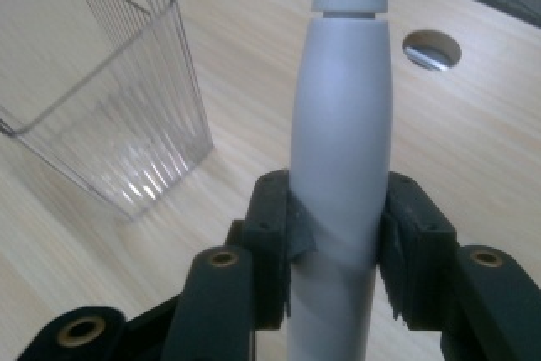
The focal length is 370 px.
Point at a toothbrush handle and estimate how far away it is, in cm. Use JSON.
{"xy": [341, 125], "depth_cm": 8.1}
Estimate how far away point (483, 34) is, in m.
0.312
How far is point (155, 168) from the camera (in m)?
0.215
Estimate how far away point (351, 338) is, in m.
0.100
